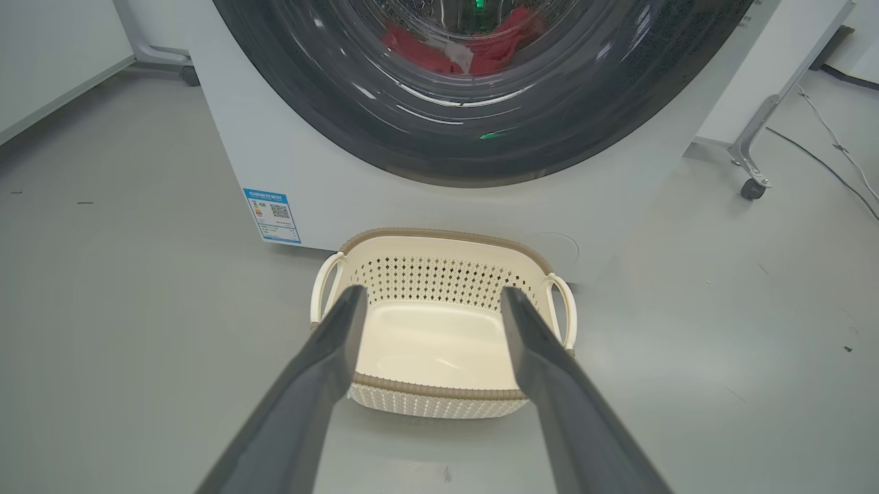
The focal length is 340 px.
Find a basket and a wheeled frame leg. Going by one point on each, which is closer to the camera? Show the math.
Basket: at (440, 278), depth ~ 53.2 cm
Wheeled frame leg: at (751, 186), depth ~ 91.0 cm
Comparison: 53.2 < 91.0
Closer to the camera: basket
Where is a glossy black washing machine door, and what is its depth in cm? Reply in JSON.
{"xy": [481, 137], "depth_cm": 36.4}
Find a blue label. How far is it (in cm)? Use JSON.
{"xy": [272, 217], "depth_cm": 54.3}
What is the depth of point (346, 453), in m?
0.406
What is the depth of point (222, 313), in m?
0.514
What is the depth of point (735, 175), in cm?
101.3
